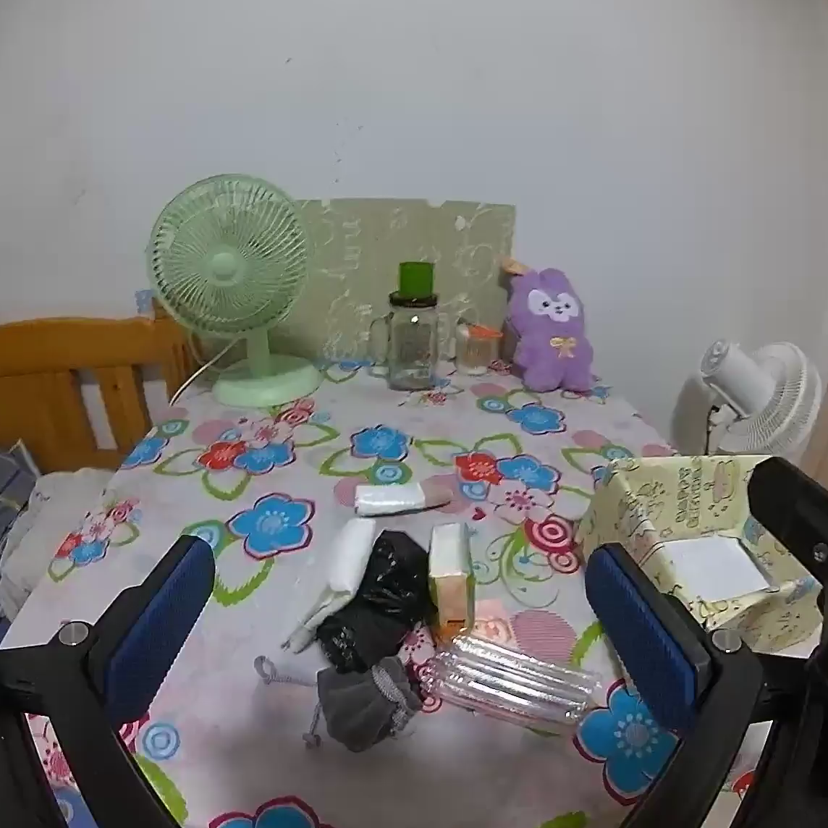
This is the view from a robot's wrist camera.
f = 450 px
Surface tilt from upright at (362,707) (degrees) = 68
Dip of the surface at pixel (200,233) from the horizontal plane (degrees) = 83
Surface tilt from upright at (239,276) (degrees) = 11
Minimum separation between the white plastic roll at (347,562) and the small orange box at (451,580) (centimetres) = 3.5
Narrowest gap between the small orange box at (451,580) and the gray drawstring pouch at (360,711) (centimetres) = 3.7
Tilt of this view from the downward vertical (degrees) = 63
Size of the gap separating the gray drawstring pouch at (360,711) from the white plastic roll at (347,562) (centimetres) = 2.9
